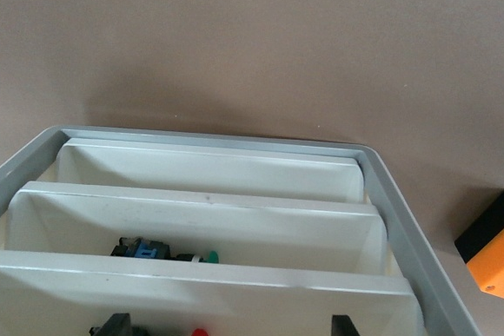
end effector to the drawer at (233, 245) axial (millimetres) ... 97
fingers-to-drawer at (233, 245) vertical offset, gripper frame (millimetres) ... up by 24
